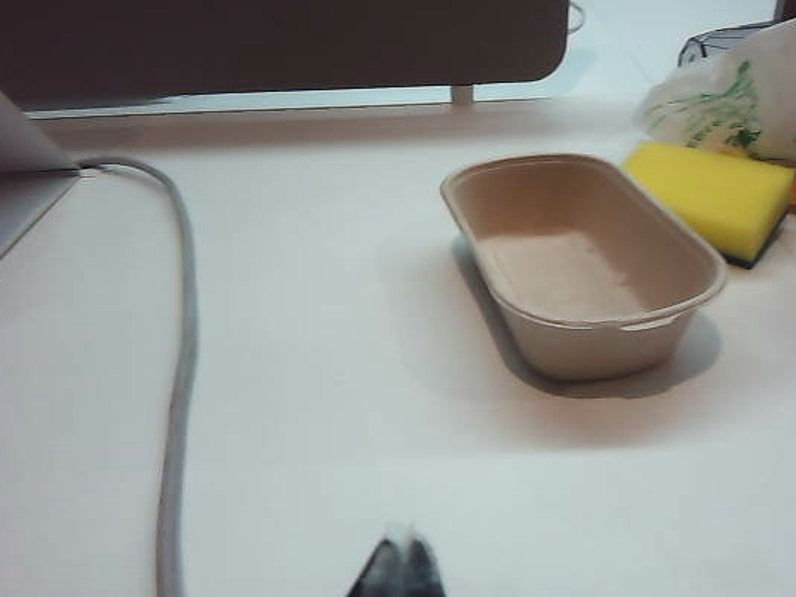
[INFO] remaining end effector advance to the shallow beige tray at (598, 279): 284mm
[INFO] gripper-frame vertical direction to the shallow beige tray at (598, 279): down
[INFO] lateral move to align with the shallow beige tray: right 85mm
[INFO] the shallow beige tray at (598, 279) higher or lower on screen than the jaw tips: higher
